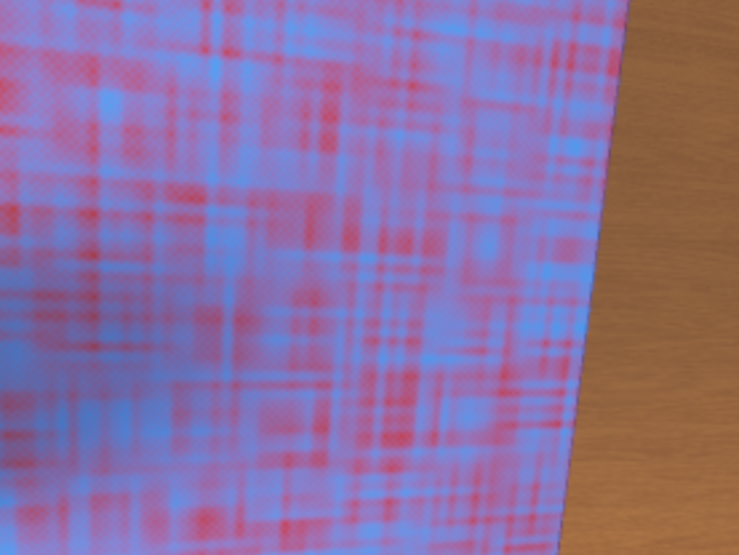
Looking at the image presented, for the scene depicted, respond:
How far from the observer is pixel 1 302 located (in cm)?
17.3

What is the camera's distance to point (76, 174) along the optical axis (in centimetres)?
17.5

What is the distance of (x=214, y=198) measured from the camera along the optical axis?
0.600 ft

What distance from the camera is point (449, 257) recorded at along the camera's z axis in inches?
7.86

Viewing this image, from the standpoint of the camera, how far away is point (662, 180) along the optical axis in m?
0.951

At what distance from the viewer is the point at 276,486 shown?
0.195 metres

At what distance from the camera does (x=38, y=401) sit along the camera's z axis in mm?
178

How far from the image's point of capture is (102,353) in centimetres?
18.0

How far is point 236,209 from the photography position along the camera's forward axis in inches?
7.26
